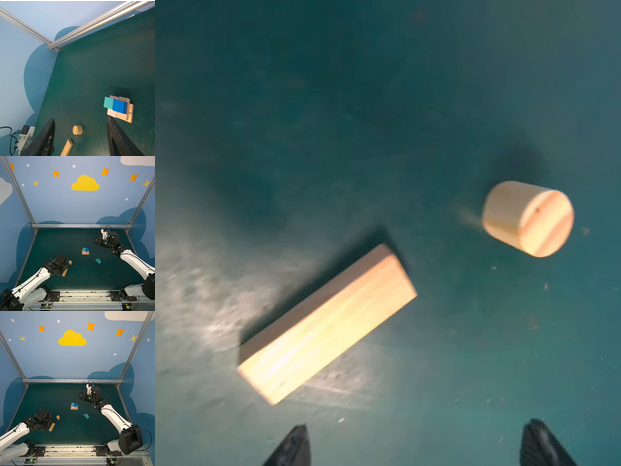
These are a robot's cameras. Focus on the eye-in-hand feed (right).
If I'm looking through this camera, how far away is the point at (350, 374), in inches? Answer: The depth is 7.0 inches.
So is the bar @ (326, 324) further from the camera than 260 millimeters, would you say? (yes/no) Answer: no
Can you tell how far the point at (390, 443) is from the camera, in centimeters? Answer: It's roughly 19.9 centimeters from the lens.
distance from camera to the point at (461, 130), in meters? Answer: Maybe 0.162 meters.
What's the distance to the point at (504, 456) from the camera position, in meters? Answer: Maybe 0.236 meters.
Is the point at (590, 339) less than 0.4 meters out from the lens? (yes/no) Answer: yes
